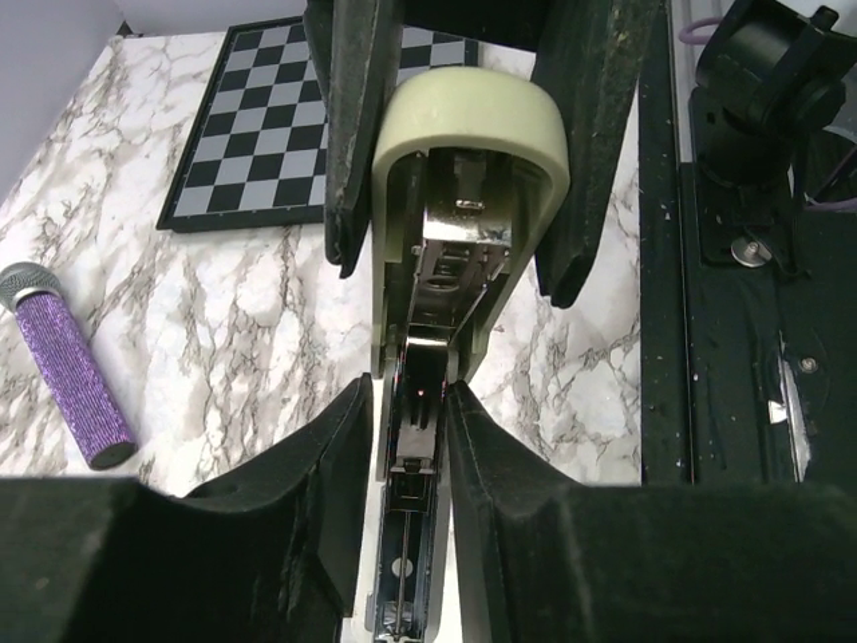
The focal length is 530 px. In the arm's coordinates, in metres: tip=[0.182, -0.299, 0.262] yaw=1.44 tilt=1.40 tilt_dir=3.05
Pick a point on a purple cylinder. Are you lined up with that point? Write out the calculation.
Purple cylinder: at (55, 340)
Going straight down, the gripper lands at: (409, 393)
Offset right in the picture ≈ -0.369 m
Offset up in the picture ≈ 0.157 m
Picture right, in the arm's axes = (cos(yaw), sin(yaw)) = (cos(1.44), sin(1.44)) = (0.130, 0.991)
Picture up, in the arm's axes = (-sin(yaw), cos(yaw)) = (-0.991, 0.130)
Move = offset right × picture right + offset up × picture up = -0.369 × (0.130, 0.991) + 0.157 × (-0.991, 0.130) = (-0.204, -0.345) m
New position = tip + move = (0.182, -0.299) + (-0.204, -0.345) = (-0.022, -0.644) m
Distance to move = √((-0.204)² + (-0.345)²) = 0.401 m
Lined up (within 0.02 m)? 0.401 ≥ 0.02, so no
